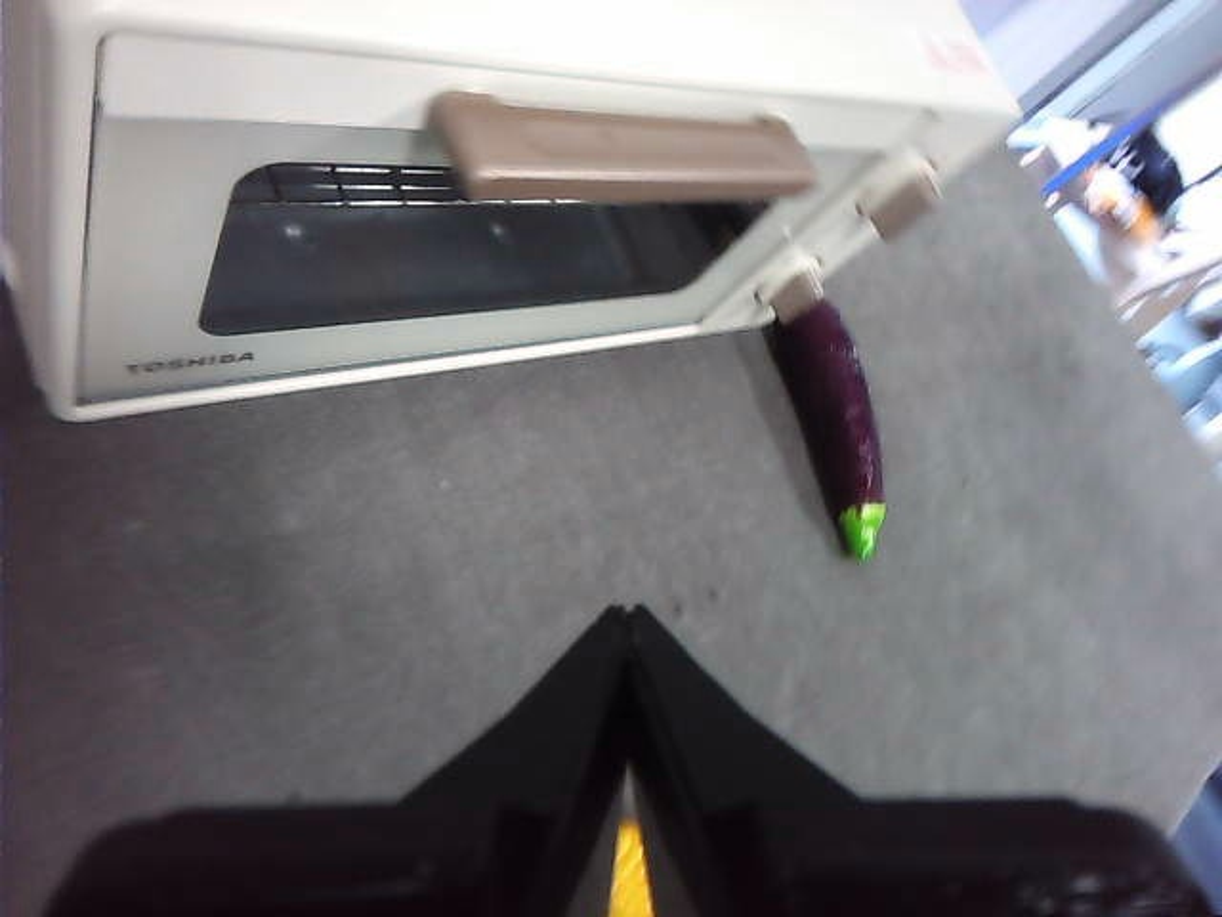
Provide the 3D position vector of the beige handle in the camera's frame, axes x right, y forward, z up, in inches.
(-1.1, 8.7, 3.1)
camera frame is x right, y forward, z up. where is the purple eggplant, in inches?
(4.5, 20.3, 2.5)
